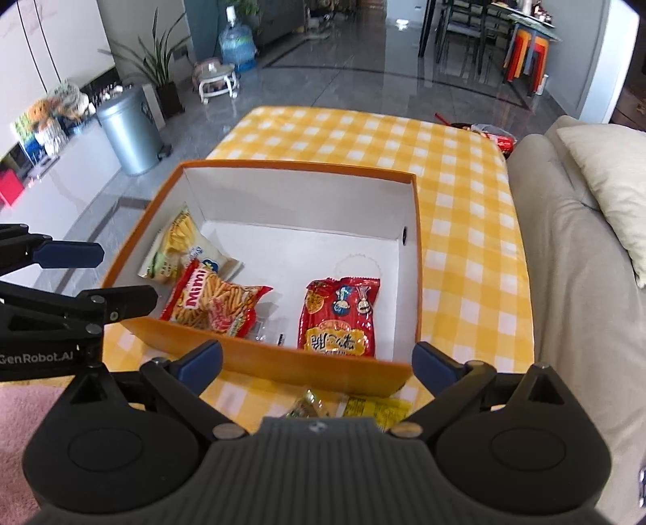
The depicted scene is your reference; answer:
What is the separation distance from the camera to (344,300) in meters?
0.317

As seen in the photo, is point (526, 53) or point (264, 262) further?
point (526, 53)

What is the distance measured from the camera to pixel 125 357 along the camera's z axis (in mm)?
313

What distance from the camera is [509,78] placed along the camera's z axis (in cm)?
172.2

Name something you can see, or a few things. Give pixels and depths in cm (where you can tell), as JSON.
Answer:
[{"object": "red bag", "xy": [341, 315], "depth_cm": 30.8}, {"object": "small clear wrapper", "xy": [274, 331]}, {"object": "checked yellow cloth", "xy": [464, 210], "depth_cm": 42.2}]

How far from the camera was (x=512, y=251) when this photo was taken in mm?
376

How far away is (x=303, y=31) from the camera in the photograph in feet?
8.799

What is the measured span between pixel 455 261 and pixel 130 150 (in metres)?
1.386

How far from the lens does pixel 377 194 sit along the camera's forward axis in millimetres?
332

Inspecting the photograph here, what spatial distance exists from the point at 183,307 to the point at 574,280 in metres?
0.598

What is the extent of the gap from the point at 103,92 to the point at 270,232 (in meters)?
1.573

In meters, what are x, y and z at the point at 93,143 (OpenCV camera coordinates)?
(-1.067, -0.615, 1.040)

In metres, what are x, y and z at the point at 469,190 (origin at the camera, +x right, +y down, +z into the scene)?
(0.253, -0.138, 0.448)

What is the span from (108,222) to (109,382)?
1.301 meters

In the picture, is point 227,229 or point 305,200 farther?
point 227,229

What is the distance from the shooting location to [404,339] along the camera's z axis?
0.835 ft

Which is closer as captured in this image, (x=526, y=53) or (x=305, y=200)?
(x=305, y=200)

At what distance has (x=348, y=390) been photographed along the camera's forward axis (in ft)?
0.883
